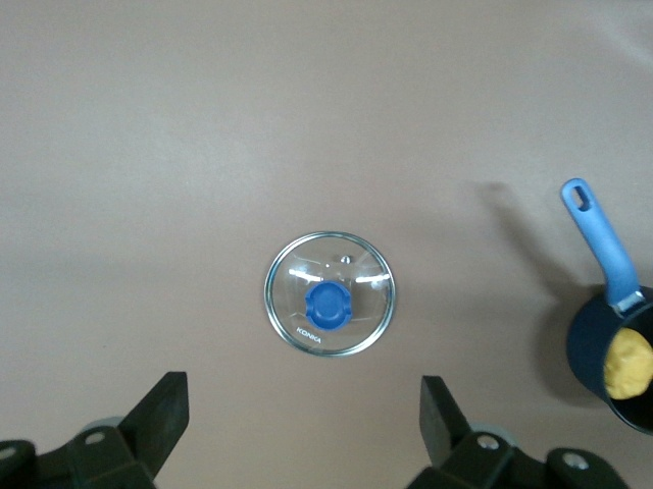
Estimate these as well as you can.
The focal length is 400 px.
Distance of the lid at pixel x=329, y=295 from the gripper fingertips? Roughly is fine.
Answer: About 311 millimeters.
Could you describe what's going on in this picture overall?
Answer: A clear round lid with a blue knob lies on a plain greyish-beige surface. To the right, partly cut off by the edge, is a dark blue pot with a light blue handle and something yellow inside. Two black gripper fingers reach in from the bottom of the view.
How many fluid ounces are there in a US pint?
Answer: There are 16 US fluid ounces in a US pint.
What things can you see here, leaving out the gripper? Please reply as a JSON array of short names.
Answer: ["clear lid with blue knob", "dark blue pot with light blue handle", "yellow item inside the pot"]
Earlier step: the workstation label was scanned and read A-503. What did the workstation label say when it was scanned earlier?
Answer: It read A-503.
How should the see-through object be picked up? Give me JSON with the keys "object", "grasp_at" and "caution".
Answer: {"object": "clear lid", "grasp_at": "the blue knob in the middle", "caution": "grip gently and lift straight up, since it may be breakable"}
